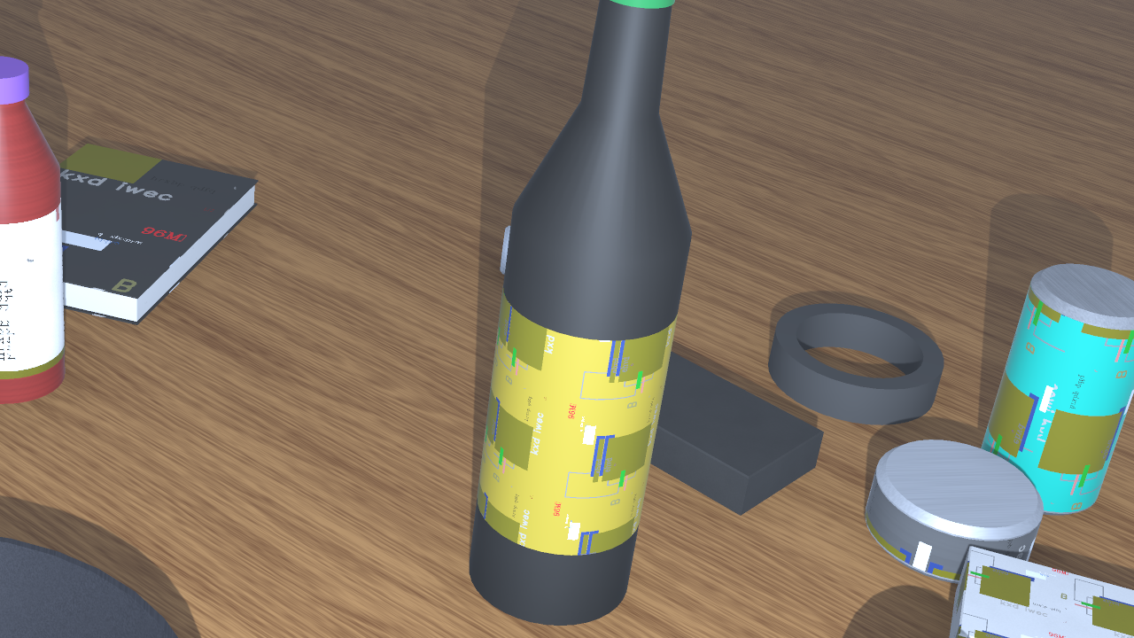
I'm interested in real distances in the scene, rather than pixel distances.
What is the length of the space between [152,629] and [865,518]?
37.9cm

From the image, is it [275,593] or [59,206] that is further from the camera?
[59,206]

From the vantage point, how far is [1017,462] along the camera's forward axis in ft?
2.82

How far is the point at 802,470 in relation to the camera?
2.846 feet

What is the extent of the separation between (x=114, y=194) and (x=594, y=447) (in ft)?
1.52

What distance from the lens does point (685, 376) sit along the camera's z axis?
90.0cm

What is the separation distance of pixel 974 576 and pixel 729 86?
0.71m

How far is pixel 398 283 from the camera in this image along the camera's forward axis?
1.00 m

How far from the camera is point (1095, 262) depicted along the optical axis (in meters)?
1.17

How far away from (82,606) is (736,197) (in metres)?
0.65

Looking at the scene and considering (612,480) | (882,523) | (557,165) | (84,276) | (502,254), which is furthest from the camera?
(502,254)

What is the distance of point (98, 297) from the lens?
3.017 feet

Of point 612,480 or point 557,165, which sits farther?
point 612,480

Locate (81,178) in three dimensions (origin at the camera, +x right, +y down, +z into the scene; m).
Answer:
(-0.310, -0.090, 1.034)

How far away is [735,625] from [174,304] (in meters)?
0.39

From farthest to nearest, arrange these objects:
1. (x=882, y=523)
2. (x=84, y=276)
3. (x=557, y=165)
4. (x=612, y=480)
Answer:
(x=84, y=276) → (x=882, y=523) → (x=612, y=480) → (x=557, y=165)

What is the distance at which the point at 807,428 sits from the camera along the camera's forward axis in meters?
0.87

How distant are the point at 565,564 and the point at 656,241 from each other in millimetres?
160

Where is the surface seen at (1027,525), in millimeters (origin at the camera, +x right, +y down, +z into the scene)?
(226, 102, 797)

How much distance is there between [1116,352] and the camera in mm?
817

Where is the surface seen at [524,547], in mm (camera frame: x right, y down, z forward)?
(-19, 101, 719)

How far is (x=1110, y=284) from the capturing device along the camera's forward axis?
2.768ft
